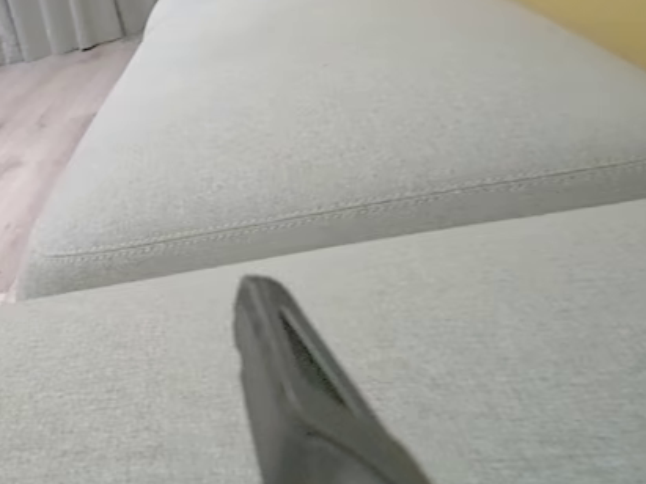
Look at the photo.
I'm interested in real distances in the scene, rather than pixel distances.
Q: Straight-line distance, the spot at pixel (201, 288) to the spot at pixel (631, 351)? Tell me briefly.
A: Somewhere around 203 millimetres.
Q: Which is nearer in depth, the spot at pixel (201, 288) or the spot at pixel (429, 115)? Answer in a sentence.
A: The spot at pixel (201, 288) sits closer.
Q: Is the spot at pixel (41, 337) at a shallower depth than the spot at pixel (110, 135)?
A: Yes
